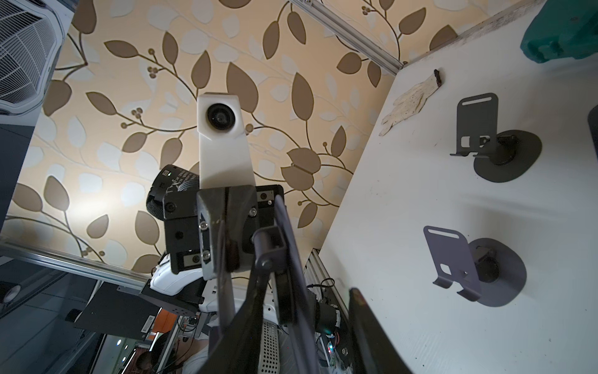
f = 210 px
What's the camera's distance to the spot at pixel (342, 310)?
55.0 cm.

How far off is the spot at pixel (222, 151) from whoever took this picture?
20.2 cm.

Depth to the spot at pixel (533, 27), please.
30.4 cm.

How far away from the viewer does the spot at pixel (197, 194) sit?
17.4 cm.

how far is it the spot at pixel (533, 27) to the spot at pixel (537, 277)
32.6 cm.

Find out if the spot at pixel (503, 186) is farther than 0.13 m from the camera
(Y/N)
Y.

